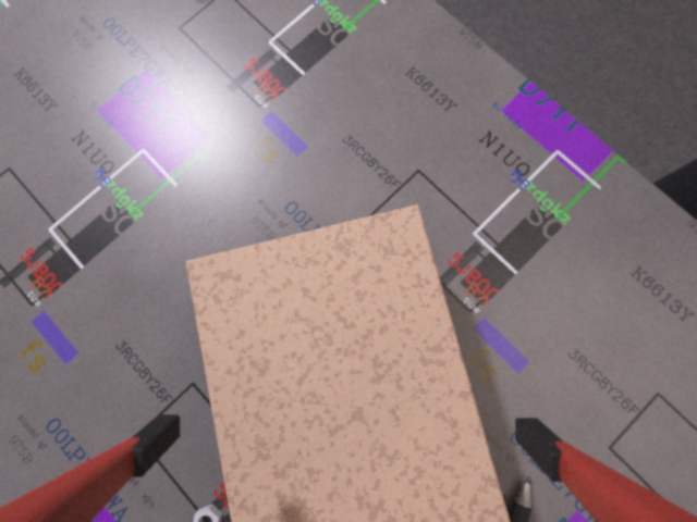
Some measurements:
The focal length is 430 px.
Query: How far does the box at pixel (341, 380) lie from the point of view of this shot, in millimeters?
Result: Roughly 177 millimeters.
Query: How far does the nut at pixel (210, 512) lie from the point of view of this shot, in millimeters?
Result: Roughly 227 millimeters.
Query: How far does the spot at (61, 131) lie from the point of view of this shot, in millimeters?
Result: Roughly 278 millimeters.
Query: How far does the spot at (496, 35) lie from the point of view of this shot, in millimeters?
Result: Roughly 1086 millimeters.
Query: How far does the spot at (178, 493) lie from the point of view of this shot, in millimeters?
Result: Roughly 235 millimeters.
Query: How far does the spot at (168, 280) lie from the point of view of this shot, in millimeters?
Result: Roughly 258 millimeters.
